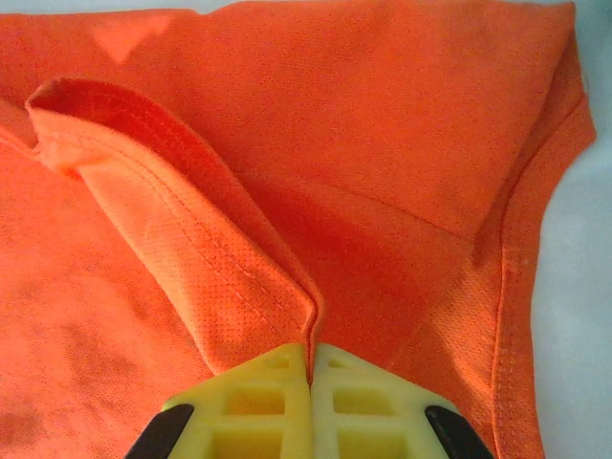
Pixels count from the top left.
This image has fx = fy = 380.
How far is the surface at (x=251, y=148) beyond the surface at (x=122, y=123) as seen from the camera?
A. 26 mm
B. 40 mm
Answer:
B
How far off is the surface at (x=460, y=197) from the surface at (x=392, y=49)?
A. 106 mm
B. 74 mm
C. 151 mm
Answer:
B
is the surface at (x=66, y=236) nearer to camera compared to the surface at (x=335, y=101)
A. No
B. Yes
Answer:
A
